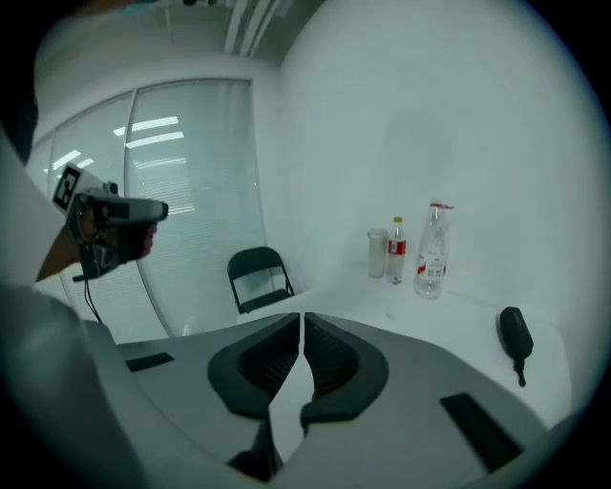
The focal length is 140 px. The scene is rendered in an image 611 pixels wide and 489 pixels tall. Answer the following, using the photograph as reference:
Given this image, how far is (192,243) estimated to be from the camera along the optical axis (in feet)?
3.14

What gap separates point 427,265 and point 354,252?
380 mm

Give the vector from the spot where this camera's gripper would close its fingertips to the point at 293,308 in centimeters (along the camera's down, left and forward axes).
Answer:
(15.9, 3.2, 33.5)

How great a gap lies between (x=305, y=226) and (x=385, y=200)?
0.67 meters

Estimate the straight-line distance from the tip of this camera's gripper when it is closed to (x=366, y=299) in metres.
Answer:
0.42

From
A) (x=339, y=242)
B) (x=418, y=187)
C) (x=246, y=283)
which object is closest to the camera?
(x=418, y=187)

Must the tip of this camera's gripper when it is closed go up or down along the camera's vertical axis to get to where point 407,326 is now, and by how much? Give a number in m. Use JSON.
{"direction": "down", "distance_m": 0.167}

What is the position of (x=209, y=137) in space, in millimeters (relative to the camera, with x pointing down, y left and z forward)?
(-834, 759, 865)

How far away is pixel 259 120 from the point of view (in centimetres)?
100.8

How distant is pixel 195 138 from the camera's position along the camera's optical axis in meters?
0.81

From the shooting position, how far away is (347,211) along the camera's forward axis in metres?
0.70

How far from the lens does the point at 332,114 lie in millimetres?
612

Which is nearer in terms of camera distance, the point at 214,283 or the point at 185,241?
the point at 185,241

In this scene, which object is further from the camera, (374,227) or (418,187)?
(374,227)

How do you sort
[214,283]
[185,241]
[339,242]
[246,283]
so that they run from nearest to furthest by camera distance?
[339,242] → [185,241] → [214,283] → [246,283]

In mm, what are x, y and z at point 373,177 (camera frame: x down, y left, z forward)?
(-267, -278, 529)

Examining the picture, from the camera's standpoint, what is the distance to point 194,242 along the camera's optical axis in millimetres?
962

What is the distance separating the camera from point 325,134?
2.309 feet

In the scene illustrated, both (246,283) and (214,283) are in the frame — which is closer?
(214,283)

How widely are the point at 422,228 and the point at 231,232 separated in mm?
1208

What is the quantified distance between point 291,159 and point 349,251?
2.866 feet

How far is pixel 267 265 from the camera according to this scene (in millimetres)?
1163

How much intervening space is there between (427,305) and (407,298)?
69mm

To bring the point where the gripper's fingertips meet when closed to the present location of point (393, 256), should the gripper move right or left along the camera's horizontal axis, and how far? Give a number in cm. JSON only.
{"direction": "right", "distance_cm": 32.6}

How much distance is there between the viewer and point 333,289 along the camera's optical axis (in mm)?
519

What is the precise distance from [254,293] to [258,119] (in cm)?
156.8

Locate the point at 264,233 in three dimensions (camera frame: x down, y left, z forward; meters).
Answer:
(-0.078, 0.355, 1.230)
